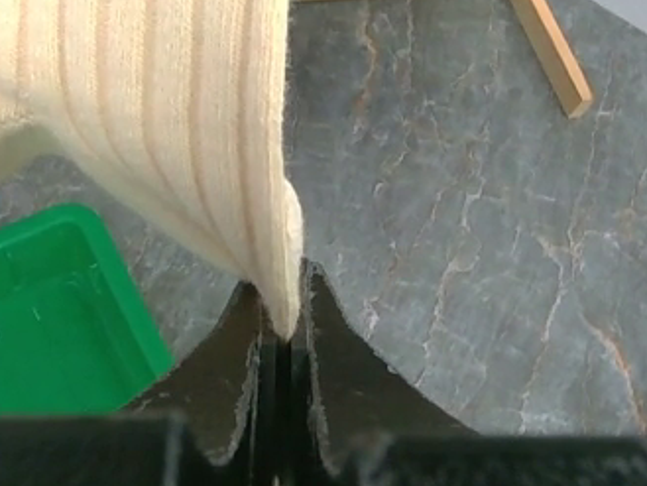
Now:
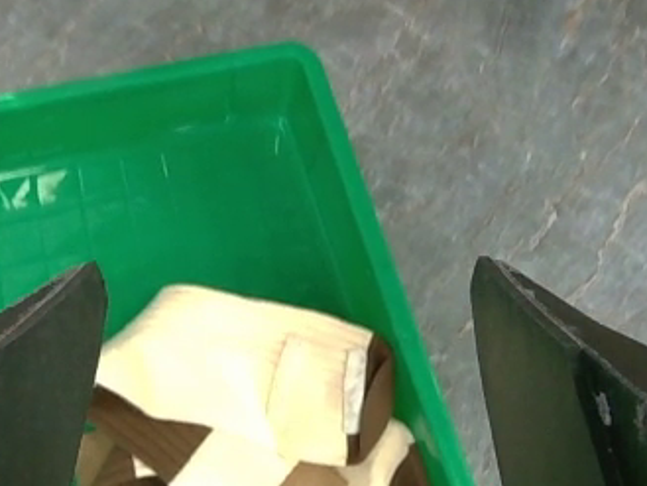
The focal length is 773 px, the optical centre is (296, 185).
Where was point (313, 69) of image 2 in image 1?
[93, 231]
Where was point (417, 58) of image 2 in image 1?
hidden
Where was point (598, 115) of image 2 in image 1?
[401, 197]
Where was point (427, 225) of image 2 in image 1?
hidden
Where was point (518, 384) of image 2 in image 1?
on the gripper
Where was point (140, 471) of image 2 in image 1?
out of view
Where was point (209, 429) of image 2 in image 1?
out of view
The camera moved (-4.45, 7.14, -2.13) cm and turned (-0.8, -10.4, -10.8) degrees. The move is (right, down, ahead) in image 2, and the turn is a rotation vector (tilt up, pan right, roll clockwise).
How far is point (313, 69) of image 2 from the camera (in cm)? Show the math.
Same point in image 1: (93, 231)
Lens distortion: small
Without the rotation = (93, 231) rotated by (0.8, 10.4, 10.8) degrees = (233, 194)
Shift in y = 194 − 69 = 125 px
Pixels from centre = 194 − 185 = 9 px
Depth = (focal length × move down − pixels from centre × move ahead) / shift = (773 × 7.14 − 9 × (-2.13)) / 125 = (5519.22 − (-19.17)) / 125 = 5538.39 / 125 = 44.3 cm
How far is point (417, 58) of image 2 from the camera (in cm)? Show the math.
Same point in image 1: hidden, so can't triangulate
Depth by eye ≈ 53.3 cm
